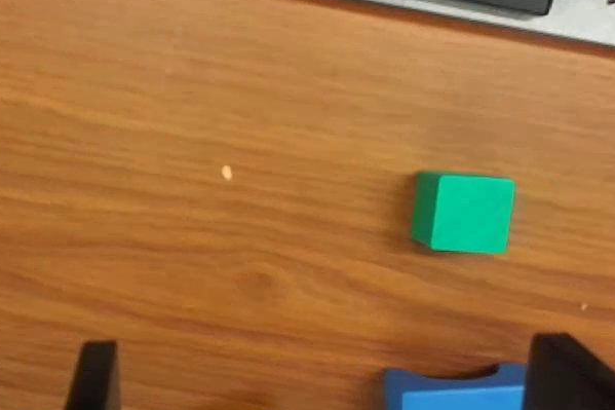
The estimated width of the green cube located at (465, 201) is 1.5 inches.
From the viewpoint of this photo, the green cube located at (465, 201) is 12.1 inches away.
